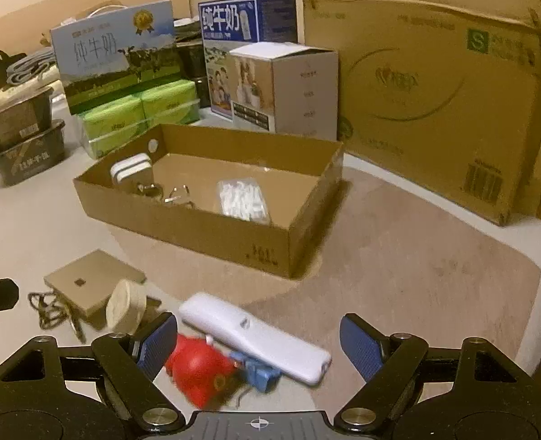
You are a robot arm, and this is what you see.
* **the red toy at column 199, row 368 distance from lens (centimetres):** 22.9
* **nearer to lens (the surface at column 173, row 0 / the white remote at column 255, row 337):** white remote at column 255, row 337
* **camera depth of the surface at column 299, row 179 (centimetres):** 50.3
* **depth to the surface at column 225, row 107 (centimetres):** 73.5
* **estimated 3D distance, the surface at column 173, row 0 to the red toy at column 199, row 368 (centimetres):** 200.5
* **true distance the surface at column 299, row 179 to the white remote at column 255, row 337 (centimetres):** 28.2
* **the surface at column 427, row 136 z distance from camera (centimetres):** 43.6
